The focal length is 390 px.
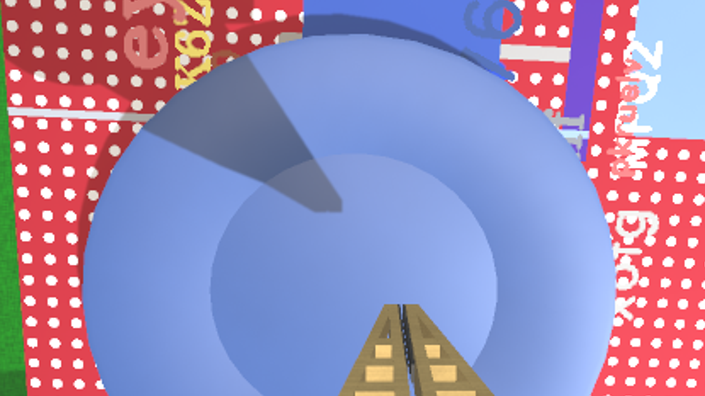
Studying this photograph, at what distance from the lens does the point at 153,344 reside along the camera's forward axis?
0.195 m

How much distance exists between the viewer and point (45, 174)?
19.2cm

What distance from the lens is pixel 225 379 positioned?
203mm

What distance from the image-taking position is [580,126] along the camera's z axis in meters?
0.171

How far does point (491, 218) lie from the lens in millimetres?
177
